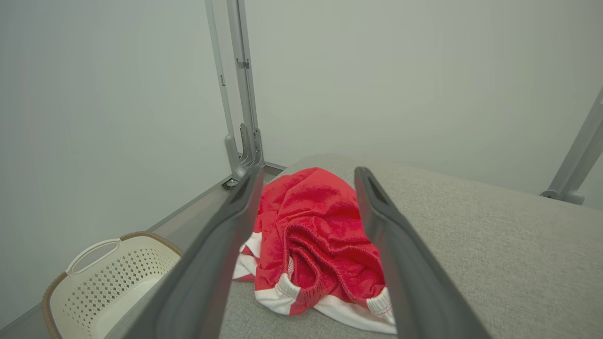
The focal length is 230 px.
Prompt: Quick one: depth of the point at (97, 102)? No need to be exact. Tell me briefly.
Response: Around 0.52 meters.

Prompt: The point at (556, 169) is how far from the camera? No need to be exact. Tell me briefly.
Response: It's about 0.55 meters away.

Prompt: The point at (97, 102) is how far from the point at (362, 75)? No need to be exact. Tell me briefly.
Response: Best guess: 0.69 meters.

Prompt: Tell me how far it is between the point at (206, 164) and the point at (556, 169). No need to be exact. Tell me briefly.
Response: It comes to 1.06 meters.

